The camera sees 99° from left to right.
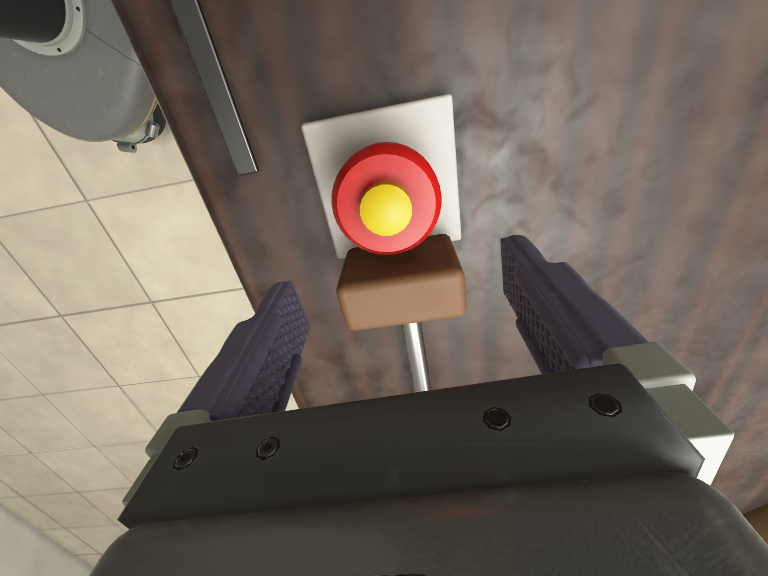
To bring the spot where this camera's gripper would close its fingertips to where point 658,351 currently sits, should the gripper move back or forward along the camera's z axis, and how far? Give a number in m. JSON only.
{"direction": "back", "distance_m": 0.082}

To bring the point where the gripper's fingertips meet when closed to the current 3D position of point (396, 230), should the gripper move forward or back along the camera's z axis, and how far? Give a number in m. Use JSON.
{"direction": "forward", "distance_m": 0.076}

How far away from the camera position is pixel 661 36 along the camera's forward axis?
0.778 ft

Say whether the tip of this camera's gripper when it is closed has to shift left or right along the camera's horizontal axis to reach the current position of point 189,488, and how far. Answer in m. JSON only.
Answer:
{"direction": "left", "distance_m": 0.042}

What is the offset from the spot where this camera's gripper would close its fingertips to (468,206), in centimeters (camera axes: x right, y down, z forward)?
(7.2, -7.4, 15.0)

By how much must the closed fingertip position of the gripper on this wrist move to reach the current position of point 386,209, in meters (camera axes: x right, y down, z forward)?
(-0.005, -0.052, 0.066)

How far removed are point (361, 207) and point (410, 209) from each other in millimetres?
33

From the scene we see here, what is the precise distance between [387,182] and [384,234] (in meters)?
0.035

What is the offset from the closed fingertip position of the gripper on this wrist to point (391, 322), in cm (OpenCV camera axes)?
(0.0, 2.9, 10.9)

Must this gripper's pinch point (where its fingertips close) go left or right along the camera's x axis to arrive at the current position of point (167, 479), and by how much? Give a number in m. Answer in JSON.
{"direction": "left", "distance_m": 0.047}

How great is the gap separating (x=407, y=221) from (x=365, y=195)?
0.034 meters

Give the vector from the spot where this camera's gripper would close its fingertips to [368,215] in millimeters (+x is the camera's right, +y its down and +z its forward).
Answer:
(-17, -48, 68)

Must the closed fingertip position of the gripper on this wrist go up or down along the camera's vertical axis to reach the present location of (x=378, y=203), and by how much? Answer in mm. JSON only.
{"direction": "up", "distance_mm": 55}

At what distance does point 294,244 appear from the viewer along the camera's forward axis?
327mm

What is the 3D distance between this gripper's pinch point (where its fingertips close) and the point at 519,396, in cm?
9.7

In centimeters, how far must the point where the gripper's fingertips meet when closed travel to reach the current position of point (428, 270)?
9.7

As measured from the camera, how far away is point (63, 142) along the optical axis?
981mm

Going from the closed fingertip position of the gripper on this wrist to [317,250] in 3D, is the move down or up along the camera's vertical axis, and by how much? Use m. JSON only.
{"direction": "up", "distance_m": 0.037}

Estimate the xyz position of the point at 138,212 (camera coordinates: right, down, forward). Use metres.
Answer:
(-0.814, -0.250, 1.086)

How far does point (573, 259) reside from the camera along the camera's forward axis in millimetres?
328
